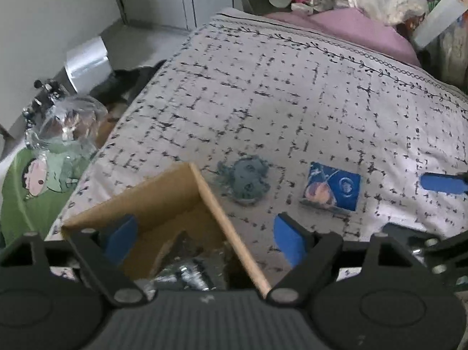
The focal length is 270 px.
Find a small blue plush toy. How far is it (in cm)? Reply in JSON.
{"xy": [244, 178], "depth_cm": 32.5}
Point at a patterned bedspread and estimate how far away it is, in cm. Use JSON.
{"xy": [290, 95], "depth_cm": 39.8}
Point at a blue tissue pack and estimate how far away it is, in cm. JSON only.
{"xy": [332, 189], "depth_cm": 29.8}
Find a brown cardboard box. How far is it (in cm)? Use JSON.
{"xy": [173, 202], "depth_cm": 29.0}
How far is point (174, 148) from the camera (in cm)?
37.4
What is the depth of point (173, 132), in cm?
38.7
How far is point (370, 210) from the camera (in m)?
0.292
